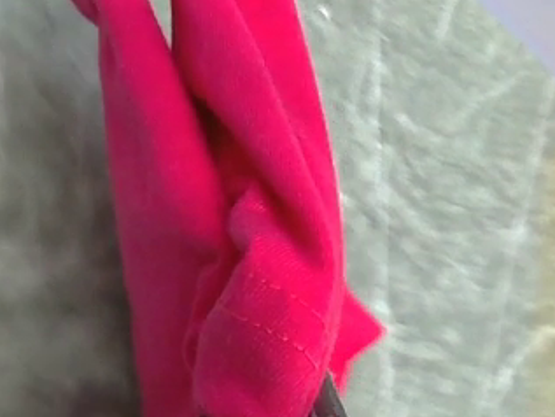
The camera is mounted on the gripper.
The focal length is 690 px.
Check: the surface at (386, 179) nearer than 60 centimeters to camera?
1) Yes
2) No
1
